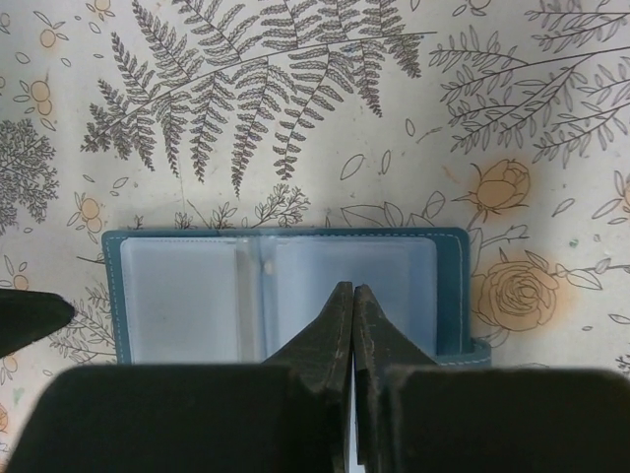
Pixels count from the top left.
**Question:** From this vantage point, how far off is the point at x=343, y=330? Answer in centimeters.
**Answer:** 9.9 cm

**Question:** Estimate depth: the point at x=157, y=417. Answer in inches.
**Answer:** 1.3 in

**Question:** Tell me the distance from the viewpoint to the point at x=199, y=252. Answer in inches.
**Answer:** 7.4 in

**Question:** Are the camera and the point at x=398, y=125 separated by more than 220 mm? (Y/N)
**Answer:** N

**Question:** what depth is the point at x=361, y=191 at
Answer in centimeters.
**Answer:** 16.3 cm

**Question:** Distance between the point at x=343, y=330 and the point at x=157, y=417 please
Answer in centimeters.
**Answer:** 7.0 cm

